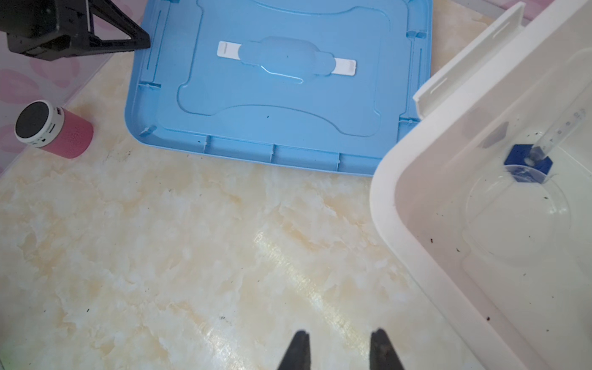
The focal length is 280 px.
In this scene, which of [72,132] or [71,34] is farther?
[72,132]

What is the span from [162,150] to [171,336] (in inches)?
9.00

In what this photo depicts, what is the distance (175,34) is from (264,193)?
0.666 feet

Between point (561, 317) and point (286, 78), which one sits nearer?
point (561, 317)

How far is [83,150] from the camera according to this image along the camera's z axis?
0.480 meters

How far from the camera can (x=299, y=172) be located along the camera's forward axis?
1.161 feet

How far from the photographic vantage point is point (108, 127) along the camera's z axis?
481 millimetres

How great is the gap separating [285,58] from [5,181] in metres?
0.491

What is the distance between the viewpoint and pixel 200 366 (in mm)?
330

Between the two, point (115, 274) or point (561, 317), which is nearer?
point (561, 317)

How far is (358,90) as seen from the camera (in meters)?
0.322

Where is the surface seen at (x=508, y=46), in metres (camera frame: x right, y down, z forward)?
(0.116, -0.071, 0.139)

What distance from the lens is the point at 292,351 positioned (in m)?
0.084

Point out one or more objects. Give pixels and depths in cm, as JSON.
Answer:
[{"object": "blue-based cylinder", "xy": [528, 159], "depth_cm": 26.0}, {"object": "white bin", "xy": [390, 202], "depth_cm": 13.9}, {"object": "worktop", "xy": [154, 259], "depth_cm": 38.8}]

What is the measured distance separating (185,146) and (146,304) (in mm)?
187

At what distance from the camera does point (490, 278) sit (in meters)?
0.251

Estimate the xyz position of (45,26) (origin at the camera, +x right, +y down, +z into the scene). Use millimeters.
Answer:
(-204, -123, 269)

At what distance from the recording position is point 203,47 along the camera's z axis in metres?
0.353
